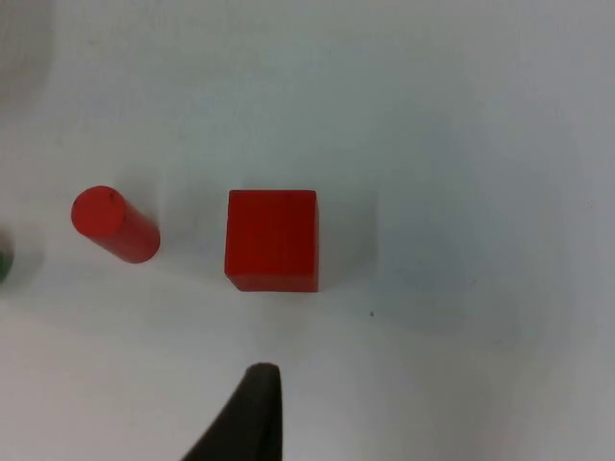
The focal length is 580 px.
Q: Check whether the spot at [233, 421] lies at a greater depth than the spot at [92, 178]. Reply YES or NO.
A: NO
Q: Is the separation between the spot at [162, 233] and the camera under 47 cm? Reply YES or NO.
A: YES
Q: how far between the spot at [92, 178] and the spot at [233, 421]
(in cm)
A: Around 32.2 cm, point to point.
